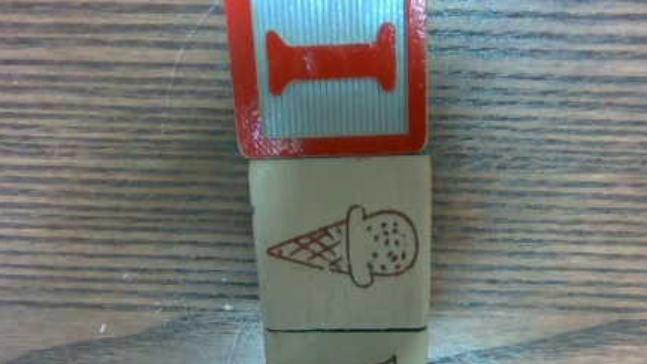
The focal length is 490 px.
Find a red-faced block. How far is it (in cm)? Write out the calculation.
Pixel: (324, 18)
Edges: (231, 61), (424, 58)
Apparent size = √((424 − 231)² + (61 − 58)²) = 193 px
True size ≈ 2.9 cm
Distance = focal length × true size ÷ apparent size = 490 × 2.9 ÷ 193 = 7.4 cm
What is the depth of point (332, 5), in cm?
7.1
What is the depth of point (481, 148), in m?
0.105
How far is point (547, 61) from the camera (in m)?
0.099
